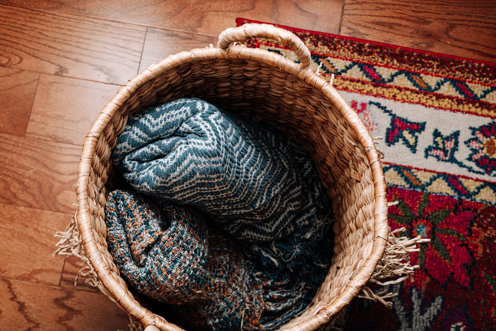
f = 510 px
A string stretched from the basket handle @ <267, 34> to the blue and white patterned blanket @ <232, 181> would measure 22.5 centimeters.
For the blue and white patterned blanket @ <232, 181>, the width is 16.5 centimeters.
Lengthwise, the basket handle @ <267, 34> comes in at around 12.4 centimeters.
